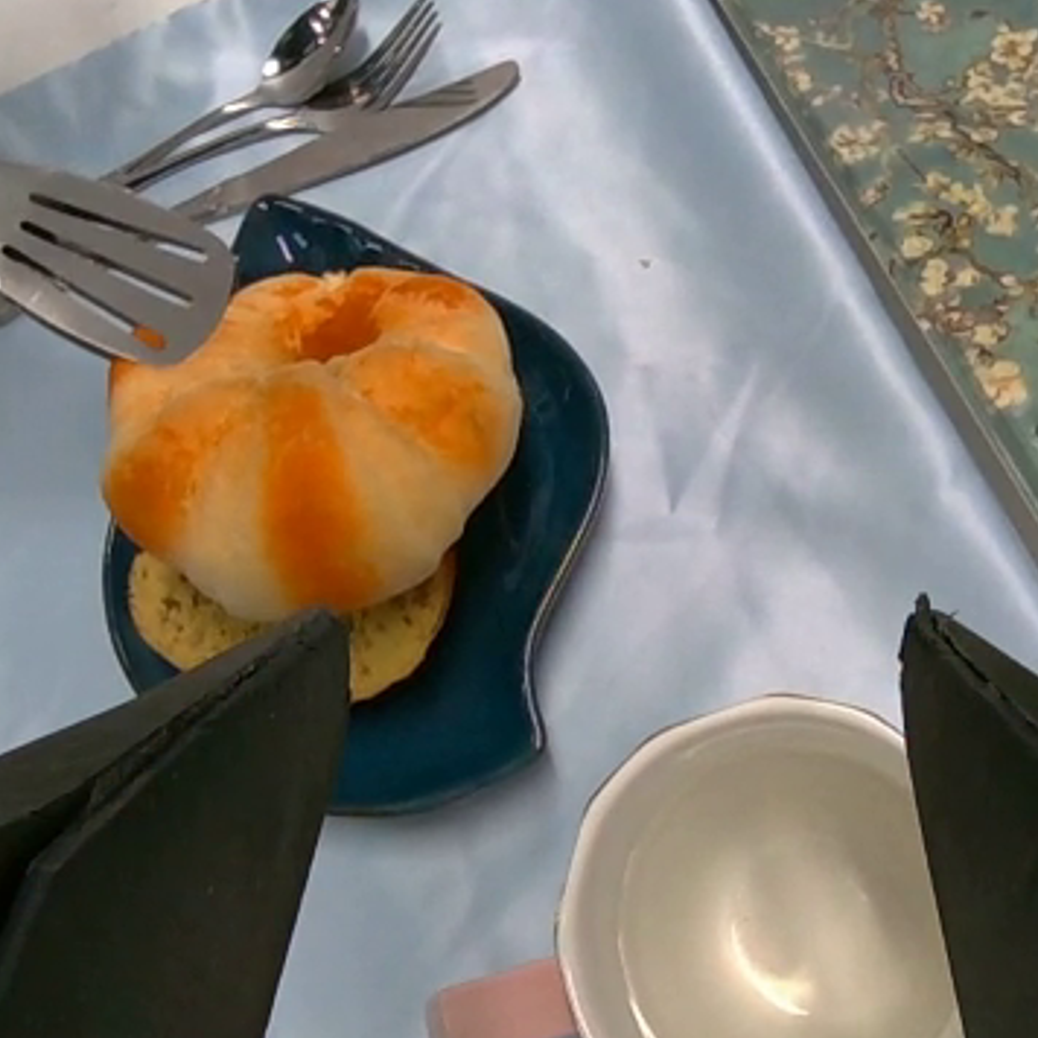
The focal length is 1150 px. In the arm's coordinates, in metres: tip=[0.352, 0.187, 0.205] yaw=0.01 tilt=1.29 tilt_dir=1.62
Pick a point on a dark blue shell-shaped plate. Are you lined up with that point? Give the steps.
Dark blue shell-shaped plate: at (459, 724)
Going straight down, the gripper lands at: (695, 751)
Offset right in the image ≈ -0.076 m
Offset up in the image ≈ 0.024 m
Image right, in the arm's axes = (cos(yaw), sin(yaw)) = (cos(0.01), sin(0.01)) = (1.000, 0.010)
Image up, in the arm's axes = (-sin(yaw), cos(yaw)) = (-0.010, 1.000)
Move = offset right · image right + offset up · image up = -0.076 · (1.000, 0.010) + 0.024 · (-0.010, 1.000) = (-0.076, 0.023) m
New position = tip + move = (0.352, 0.187) + (-0.076, 0.023) = (0.276, 0.210) m
Distance to move = √((-0.076)² + 0.023²) = 0.079 m
Lined up (within 0.02 m)? 0.079 ≥ 0.02, so no
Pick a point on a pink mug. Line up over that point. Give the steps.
Pink mug: at (750, 966)
Going straight down, the gripper lands at: (695, 751)
Offset right in the image ≈ 0.007 m
Offset up in the image ≈ -0.038 m
Image right, in the arm's axes = (cos(yaw), sin(yaw)) = (cos(0.01), sin(0.01)) = (1.000, 0.010)
Image up, in the arm's axes = (-sin(yaw), cos(yaw)) = (-0.010, 1.000)
Move = offset right · image right + offset up · image up = 0.007 · (1.000, 0.010) + (-0.038) · (-0.010, 1.000) = (0.007, -0.038) m
New position = tip + move = (0.352, 0.187) + (0.007, -0.038) = (0.359, 0.149) m
Distance to move = √(0.007² + (-0.038)²) = 0.039 m
Already lined up (within 0.02 m)? 0.039 ≥ 0.02, so no
